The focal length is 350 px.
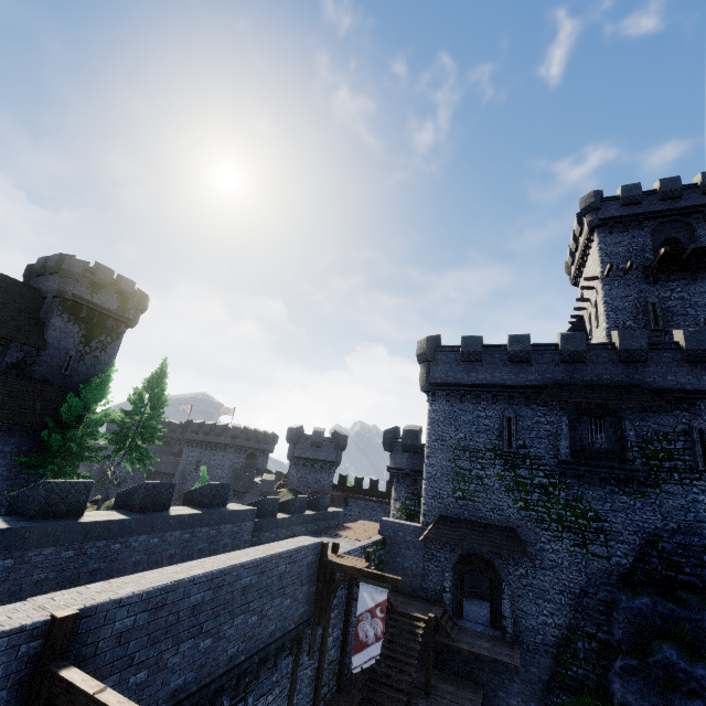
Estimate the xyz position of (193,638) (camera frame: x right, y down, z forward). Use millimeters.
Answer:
(-3895, 6967, 8625)

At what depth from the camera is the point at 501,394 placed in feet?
76.6

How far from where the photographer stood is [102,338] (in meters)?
33.5

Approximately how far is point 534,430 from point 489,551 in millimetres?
7635

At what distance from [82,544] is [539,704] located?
73.4 ft

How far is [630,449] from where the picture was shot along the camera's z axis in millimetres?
19594

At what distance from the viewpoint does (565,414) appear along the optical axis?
21.5 metres

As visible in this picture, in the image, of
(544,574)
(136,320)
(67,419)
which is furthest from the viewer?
(136,320)

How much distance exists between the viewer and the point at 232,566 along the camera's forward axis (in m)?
9.86

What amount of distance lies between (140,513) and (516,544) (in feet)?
62.5

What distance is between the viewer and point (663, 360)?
66.2 ft

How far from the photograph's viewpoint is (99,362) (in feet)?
109

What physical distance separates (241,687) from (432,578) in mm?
14054

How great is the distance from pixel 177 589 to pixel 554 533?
19856 mm

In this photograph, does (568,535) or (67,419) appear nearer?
(568,535)

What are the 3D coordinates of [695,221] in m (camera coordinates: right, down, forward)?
(26.46, -10.18, 27.27)

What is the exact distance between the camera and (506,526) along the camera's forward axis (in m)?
20.8

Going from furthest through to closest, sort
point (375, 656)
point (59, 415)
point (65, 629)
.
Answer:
point (59, 415) → point (375, 656) → point (65, 629)

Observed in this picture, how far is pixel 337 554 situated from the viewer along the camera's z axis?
53.0 feet

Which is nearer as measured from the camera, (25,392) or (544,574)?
(544,574)

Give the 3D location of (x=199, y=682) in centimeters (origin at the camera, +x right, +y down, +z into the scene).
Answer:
(-381, 816, 875)

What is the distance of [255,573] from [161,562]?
3664mm

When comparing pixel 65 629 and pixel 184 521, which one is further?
pixel 184 521
